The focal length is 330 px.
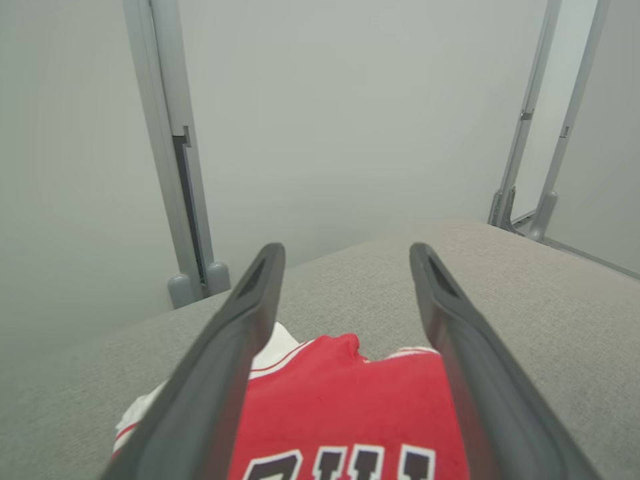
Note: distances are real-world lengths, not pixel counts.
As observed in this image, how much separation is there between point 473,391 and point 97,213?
0.57m

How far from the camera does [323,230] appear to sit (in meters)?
0.74

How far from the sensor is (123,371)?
10.82 inches

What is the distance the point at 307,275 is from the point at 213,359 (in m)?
0.33

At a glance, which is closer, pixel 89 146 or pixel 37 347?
pixel 89 146

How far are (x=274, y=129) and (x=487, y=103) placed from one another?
0.58 m

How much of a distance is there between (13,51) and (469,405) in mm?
550

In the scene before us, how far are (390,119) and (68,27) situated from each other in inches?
20.93

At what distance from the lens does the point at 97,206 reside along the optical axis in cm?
50.4

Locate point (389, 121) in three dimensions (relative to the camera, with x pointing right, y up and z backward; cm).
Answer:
(15.0, 25.4, -68.3)

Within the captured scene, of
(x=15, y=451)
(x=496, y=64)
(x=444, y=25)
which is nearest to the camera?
(x=15, y=451)

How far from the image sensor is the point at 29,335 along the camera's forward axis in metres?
0.53

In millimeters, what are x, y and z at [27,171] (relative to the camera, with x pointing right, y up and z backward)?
(-377, 89, -446)

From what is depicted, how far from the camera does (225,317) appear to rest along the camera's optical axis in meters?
0.08

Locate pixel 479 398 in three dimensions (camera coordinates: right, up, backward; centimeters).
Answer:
(3.0, -3.0, -5.8)

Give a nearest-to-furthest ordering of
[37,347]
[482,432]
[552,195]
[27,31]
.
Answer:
[482,432] → [27,31] → [37,347] → [552,195]

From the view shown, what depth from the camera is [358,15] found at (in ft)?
1.81

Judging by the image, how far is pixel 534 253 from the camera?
17.51 inches

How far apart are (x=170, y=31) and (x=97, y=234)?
31.1cm

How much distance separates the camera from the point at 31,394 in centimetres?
25.8

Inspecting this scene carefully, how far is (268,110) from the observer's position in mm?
563

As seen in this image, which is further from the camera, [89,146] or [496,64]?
[496,64]

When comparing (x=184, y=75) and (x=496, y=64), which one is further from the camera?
(x=496, y=64)
